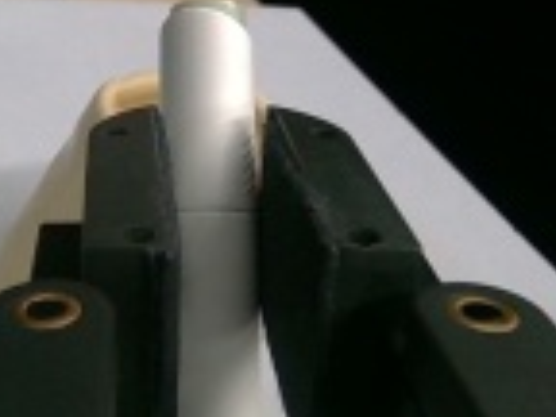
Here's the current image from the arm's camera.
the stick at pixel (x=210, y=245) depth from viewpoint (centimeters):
10
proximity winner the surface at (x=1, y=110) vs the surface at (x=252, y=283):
surface at (x=252, y=283)
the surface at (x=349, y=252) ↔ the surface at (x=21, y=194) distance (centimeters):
31
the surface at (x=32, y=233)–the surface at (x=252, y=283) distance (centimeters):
18
